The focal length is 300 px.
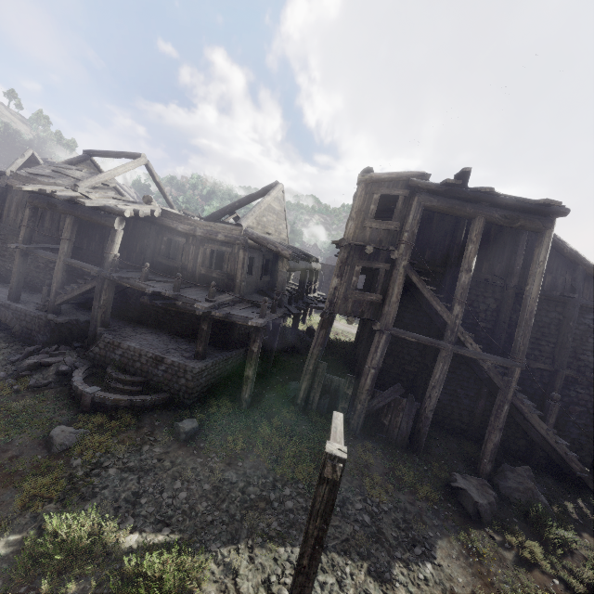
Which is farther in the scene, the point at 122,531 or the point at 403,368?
the point at 403,368

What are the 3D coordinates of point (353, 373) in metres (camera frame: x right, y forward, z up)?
(2.96, 15.64, -4.03)

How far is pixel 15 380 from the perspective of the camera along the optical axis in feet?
33.9

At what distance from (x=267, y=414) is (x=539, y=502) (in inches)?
362

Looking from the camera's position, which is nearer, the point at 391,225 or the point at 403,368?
the point at 391,225

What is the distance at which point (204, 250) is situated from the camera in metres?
13.9

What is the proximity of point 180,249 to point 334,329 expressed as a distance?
14320 millimetres

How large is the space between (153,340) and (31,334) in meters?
5.11

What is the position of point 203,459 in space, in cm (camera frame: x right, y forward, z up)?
(-280, 891, -488)

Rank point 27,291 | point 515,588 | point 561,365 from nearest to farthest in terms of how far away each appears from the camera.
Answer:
point 515,588, point 561,365, point 27,291

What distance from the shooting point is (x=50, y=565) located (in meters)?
5.70

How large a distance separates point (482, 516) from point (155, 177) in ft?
78.1

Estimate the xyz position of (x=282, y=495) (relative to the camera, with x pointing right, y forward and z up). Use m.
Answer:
(-0.40, 8.34, -5.57)

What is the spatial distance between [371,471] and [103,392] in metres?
9.33

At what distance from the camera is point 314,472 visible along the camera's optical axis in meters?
9.28

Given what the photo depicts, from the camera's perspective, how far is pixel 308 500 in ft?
27.4

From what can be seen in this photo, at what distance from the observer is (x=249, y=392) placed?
11.2m

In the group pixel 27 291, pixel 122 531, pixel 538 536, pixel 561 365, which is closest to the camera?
pixel 122 531

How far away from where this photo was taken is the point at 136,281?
472 inches

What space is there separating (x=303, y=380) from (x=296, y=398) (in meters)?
0.80

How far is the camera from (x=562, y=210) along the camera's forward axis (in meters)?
9.98

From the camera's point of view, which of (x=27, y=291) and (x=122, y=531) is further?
(x=27, y=291)

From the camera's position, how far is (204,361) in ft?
37.3
